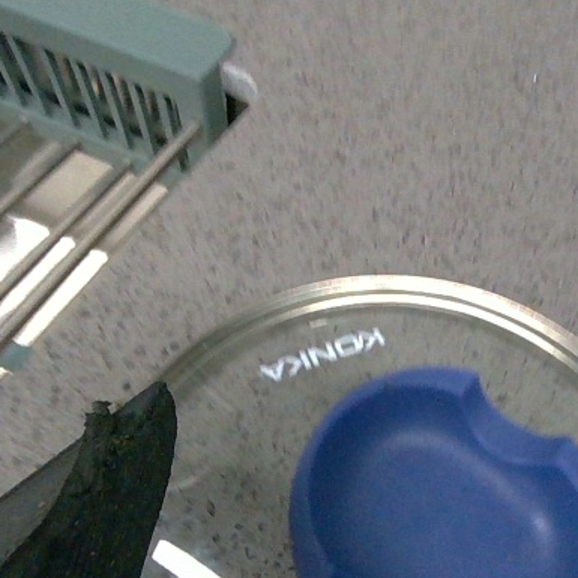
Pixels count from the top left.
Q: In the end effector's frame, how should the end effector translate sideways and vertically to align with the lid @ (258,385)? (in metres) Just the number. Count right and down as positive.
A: (-0.040, 0.043)
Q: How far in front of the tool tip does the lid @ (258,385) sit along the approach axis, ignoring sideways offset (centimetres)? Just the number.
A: 6.0
